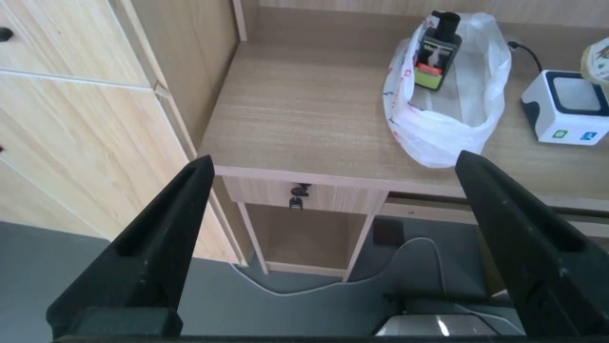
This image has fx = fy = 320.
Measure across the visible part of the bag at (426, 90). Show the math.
Physical size ≈ 19.8 cm
Endpoints: (383, 90), (503, 90)
Size in pixels = 503 − 383 = 120 px
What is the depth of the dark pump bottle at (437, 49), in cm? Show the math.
Physical size ≈ 6.0 cm
Endpoints: (421, 43), (454, 56)
Size in pixels = √((454 − 421)² + (56 − 43)²) = 35 px
Depth = focal length × physical size / size in pixels = 320 × 6.0 / 35 = 54.9 cm
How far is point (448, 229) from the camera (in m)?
1.24
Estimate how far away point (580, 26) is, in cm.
73.7
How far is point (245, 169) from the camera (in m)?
0.50
